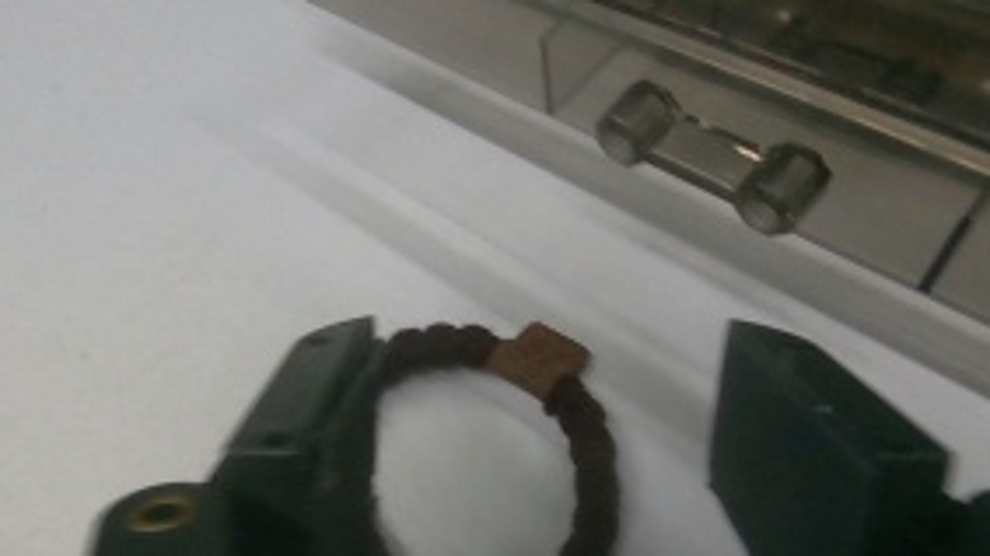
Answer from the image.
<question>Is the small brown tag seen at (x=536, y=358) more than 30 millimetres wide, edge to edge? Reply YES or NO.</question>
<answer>NO.</answer>
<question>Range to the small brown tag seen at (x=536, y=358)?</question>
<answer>151 millimetres.</answer>
